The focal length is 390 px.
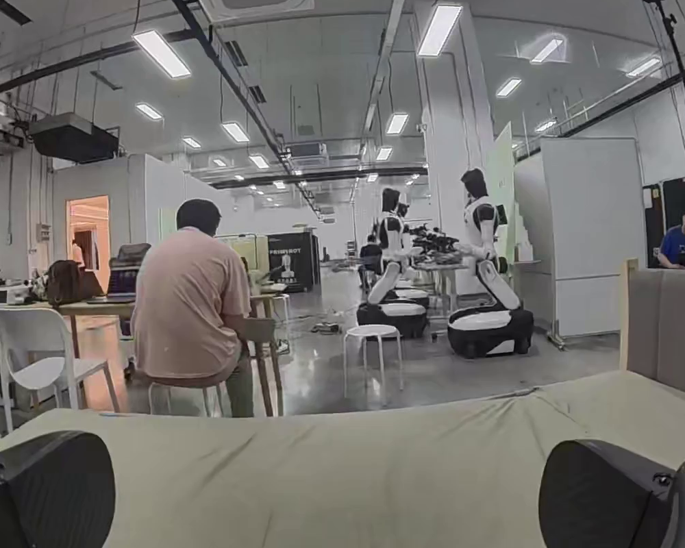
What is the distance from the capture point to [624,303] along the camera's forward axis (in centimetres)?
112.1

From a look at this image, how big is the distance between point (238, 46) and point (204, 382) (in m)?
6.722

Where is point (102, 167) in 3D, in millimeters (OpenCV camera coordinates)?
(-4459, -1947, 6174)

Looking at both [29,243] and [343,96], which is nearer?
[29,243]

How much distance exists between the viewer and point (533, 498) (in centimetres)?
59.1

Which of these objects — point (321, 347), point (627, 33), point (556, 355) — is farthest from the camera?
point (627, 33)

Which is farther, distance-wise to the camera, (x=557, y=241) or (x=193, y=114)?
(x=193, y=114)

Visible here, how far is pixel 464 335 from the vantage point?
299.3cm

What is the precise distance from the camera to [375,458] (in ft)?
2.705

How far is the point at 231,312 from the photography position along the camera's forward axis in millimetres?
1572

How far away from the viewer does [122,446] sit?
0.857 m

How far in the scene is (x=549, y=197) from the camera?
2937 mm

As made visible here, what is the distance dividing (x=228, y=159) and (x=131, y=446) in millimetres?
8162

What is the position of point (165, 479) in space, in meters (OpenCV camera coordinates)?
(-0.382, 0.455, 0.725)

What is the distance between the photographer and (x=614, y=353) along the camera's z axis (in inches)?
99.34

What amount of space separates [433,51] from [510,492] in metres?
4.980

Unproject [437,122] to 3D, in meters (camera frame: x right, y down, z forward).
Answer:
(1.544, -2.417, 5.859)

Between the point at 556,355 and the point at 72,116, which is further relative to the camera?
the point at 72,116

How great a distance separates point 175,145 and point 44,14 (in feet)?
12.955

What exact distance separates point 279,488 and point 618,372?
1127mm

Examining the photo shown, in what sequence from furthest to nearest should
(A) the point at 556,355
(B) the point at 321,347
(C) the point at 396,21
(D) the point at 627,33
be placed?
(D) the point at 627,33 → (C) the point at 396,21 → (B) the point at 321,347 → (A) the point at 556,355

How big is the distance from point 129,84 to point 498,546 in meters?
8.306

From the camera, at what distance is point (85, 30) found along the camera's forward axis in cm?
461.8
